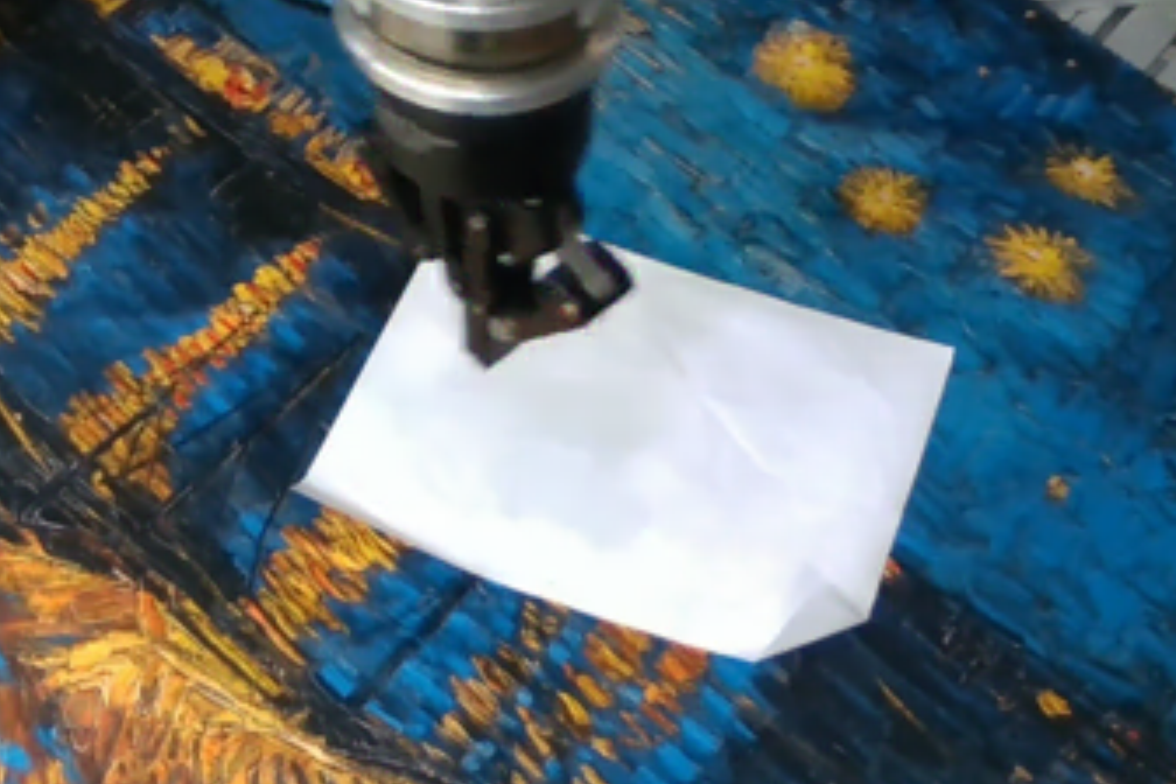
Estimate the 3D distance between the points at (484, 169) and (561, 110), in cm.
3.1
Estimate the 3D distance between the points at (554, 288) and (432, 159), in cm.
7.3
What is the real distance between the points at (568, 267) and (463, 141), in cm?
6.7
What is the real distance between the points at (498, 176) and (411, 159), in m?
0.029
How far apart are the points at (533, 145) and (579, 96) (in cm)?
2.2
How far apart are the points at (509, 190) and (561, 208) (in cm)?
3.0
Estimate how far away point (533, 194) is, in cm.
53.5
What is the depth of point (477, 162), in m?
0.515
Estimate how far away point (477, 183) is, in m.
0.522
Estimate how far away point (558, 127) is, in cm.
52.1
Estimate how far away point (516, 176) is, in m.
0.525
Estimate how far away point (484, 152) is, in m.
0.512
